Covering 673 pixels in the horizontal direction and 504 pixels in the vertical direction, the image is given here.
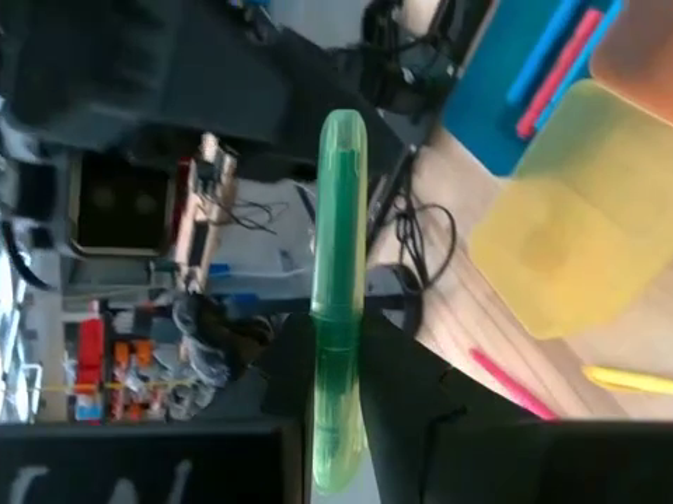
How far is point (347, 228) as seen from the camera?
0.097 meters

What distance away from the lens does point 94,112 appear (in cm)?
11.6

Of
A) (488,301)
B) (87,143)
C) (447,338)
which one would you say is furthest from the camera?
(447,338)

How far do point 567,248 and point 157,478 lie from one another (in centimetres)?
47.4

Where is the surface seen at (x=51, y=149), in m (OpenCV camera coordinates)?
(-0.099, -0.036, 0.149)

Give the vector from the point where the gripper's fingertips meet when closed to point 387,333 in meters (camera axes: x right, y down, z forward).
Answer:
(0.010, -0.004, -0.018)

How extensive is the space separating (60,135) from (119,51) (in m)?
0.029

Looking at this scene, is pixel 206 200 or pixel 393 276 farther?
pixel 206 200

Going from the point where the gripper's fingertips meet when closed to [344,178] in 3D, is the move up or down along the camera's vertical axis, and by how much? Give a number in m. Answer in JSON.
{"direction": "up", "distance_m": 0.035}

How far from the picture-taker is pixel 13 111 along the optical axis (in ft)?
0.351

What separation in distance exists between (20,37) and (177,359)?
10.007 ft

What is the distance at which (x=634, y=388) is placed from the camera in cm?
39.0

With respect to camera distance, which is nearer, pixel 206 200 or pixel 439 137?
pixel 439 137

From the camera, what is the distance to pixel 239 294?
3233mm

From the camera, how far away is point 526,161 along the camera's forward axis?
419 mm

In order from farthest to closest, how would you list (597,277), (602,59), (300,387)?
(597,277), (602,59), (300,387)

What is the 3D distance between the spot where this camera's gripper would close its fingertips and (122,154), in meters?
0.115

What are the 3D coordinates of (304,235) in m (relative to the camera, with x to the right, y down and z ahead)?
(-0.221, -0.108, 3.098)

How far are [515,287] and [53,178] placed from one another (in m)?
0.402

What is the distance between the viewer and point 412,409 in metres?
0.069

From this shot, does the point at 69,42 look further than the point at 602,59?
No

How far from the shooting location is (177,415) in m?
3.330

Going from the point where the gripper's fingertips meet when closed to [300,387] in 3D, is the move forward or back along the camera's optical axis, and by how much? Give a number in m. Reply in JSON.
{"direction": "back", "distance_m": 0.042}

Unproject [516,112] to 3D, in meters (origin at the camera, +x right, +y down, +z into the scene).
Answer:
(0.189, -0.147, 0.497)

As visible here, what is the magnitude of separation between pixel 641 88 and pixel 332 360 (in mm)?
384

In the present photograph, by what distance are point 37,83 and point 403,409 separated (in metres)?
0.115

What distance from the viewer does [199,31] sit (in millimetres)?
101
